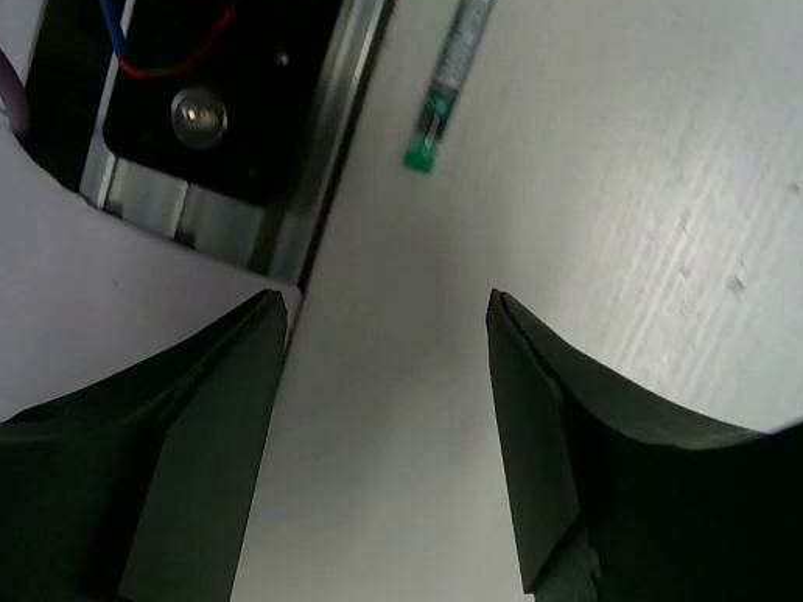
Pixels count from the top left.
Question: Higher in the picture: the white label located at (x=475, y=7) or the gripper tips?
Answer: The white label located at (x=475, y=7) is higher in the picture.

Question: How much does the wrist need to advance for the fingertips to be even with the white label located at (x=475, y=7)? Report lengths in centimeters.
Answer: 9.6 cm in the pointing direction.

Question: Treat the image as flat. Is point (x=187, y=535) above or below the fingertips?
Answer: Point (x=187, y=535) appears below the fingertips in the image.

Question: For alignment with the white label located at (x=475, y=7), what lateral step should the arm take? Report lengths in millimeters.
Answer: Close to 26 mm to the right.

